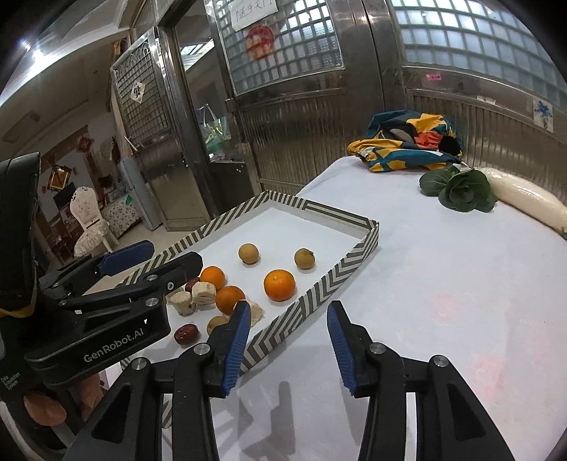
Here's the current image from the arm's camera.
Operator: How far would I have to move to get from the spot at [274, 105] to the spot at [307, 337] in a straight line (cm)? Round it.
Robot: Straight line: 95 cm.
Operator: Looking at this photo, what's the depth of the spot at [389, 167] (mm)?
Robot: Around 449 mm.
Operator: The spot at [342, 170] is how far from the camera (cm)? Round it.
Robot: I'd say 52 cm.
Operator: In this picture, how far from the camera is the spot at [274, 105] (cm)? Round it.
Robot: It's about 81 cm away.
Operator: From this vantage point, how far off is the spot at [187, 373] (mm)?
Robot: Looks like 61 mm.
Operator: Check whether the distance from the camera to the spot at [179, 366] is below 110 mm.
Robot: yes
